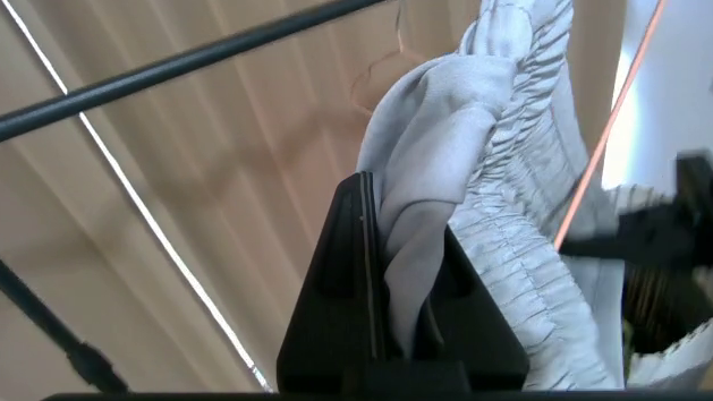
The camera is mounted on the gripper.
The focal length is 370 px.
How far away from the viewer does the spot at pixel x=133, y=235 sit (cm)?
Looks like 57.6 cm.
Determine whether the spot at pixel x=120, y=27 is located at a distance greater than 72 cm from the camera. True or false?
false
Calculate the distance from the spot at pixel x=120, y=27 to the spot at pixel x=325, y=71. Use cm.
Close to 30.1 cm.
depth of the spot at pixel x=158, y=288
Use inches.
It's 24.9 in away.
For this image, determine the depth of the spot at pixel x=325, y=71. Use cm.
Maybe 63.0 cm.
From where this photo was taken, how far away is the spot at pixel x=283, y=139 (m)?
0.645 m, roughly.
